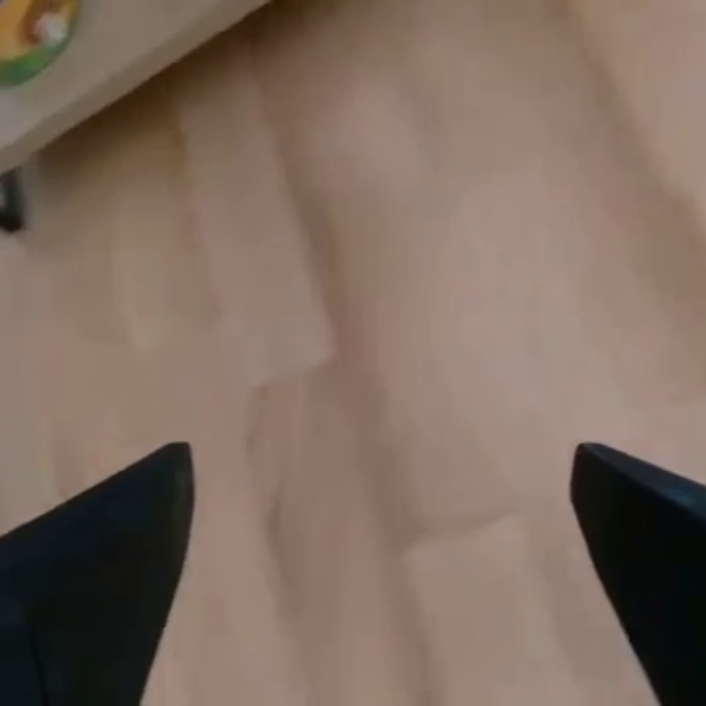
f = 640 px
The in-plane displacement between the gripper axis and the green-and-orange can at pixel (4, 36) amounts to 16 centimetres left and 9 centimetres up.
